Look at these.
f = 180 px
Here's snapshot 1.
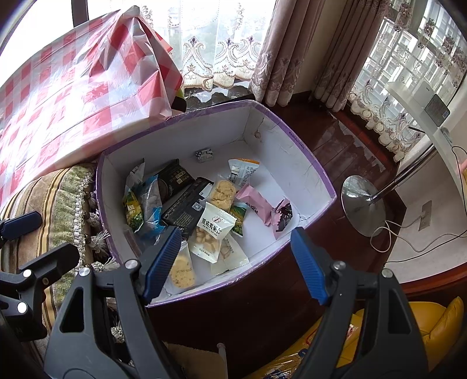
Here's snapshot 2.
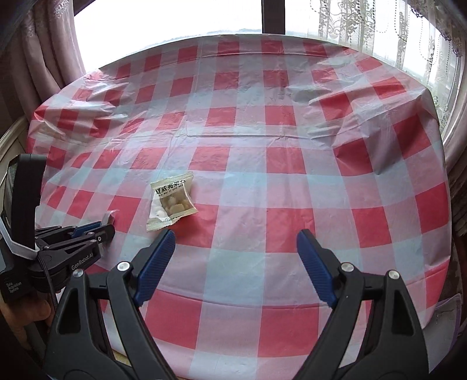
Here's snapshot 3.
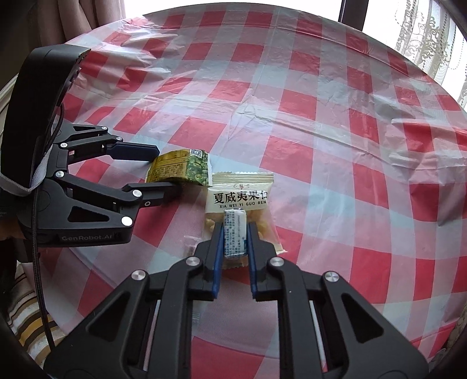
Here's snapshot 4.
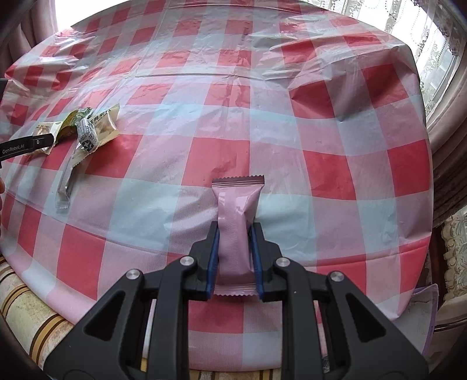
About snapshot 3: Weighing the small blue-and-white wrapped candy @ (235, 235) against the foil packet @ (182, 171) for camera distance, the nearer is the small blue-and-white wrapped candy.
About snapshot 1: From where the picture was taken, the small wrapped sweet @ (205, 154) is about 370 mm away.
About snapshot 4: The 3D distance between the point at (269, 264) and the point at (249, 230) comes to 36 mm.
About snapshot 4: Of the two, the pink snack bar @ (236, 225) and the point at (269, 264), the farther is the pink snack bar @ (236, 225).
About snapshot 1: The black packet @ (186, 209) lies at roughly 283 mm from the camera.
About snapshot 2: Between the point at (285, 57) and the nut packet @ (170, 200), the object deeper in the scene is the point at (285, 57).
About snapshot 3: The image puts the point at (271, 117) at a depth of 231 mm.
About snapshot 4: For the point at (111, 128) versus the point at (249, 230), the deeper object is the point at (111, 128).
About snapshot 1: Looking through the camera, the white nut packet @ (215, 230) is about 249 mm away.
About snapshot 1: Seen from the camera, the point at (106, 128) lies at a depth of 211 mm.
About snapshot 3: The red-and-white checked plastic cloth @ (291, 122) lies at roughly 226 mm from the camera.
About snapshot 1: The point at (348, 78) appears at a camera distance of 1022 mm.
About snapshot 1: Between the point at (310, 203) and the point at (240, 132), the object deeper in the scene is the point at (240, 132).
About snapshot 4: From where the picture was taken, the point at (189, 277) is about 72 mm away.
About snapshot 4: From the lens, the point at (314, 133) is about 192 mm away.
